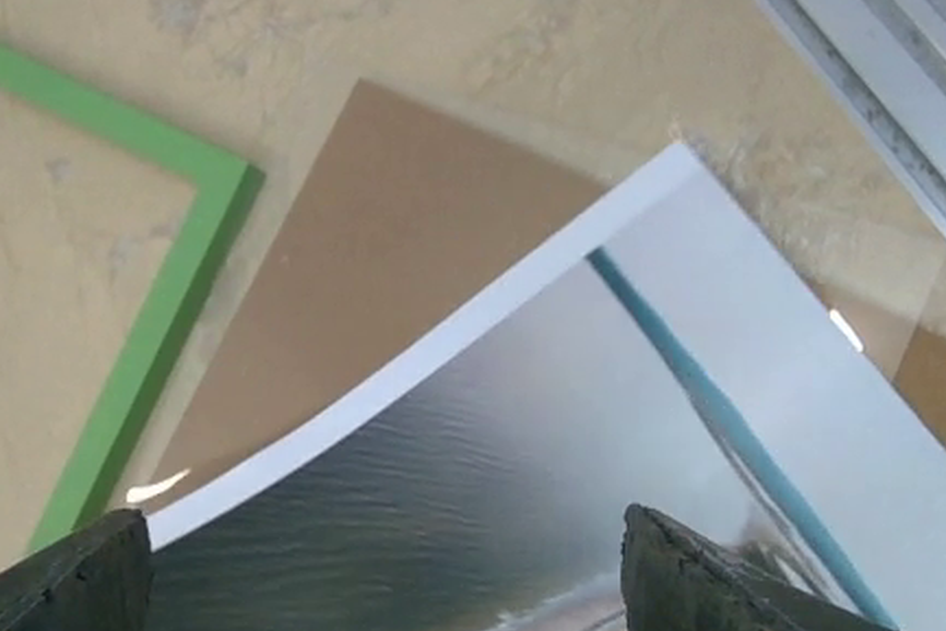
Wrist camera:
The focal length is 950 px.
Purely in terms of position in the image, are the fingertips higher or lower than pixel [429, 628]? higher
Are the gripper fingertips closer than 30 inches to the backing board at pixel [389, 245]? yes
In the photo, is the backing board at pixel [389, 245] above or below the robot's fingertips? above
